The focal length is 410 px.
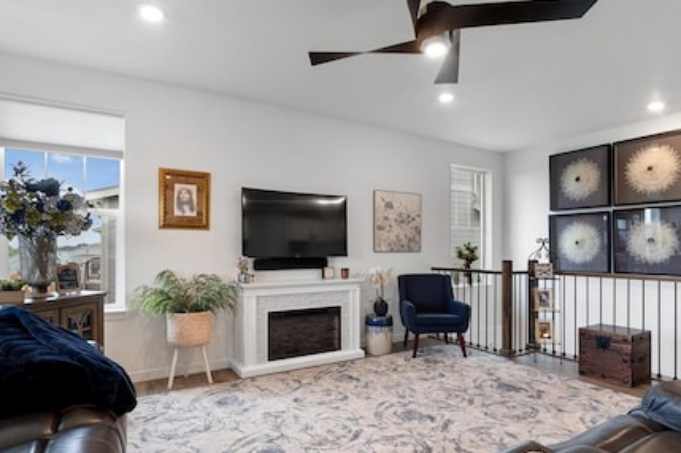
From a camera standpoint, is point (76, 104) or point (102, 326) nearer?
point (102, 326)

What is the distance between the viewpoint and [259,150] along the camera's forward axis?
4367 millimetres

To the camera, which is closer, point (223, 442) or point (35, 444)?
point (35, 444)

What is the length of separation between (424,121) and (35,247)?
156 inches

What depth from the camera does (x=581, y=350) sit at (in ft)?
12.3

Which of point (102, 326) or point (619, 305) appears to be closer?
point (102, 326)

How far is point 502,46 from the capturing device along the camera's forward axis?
3.09 metres

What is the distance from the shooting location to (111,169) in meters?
3.76

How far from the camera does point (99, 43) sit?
313 cm

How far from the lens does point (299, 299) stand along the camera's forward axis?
4.20m

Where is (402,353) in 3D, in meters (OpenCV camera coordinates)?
(0.71, 1.46, 4.58)

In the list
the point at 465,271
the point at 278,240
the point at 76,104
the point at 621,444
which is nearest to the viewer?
the point at 621,444

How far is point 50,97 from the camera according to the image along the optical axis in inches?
135

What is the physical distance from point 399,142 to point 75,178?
359 centimetres

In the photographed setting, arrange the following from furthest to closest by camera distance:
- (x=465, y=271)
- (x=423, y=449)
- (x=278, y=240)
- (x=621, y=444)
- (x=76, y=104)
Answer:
1. (x=465, y=271)
2. (x=278, y=240)
3. (x=76, y=104)
4. (x=423, y=449)
5. (x=621, y=444)

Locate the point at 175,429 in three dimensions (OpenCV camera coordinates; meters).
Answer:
(-1.09, 1.34, 2.65)

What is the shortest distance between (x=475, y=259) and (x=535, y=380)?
228 centimetres

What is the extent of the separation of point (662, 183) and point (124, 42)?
5.44 meters

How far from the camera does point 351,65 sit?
11.3ft

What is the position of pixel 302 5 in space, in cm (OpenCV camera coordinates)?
(-23, -136, 262)

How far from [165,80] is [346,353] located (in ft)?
10.5

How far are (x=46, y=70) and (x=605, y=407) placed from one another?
5.11 metres

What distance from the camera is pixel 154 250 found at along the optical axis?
12.4 ft
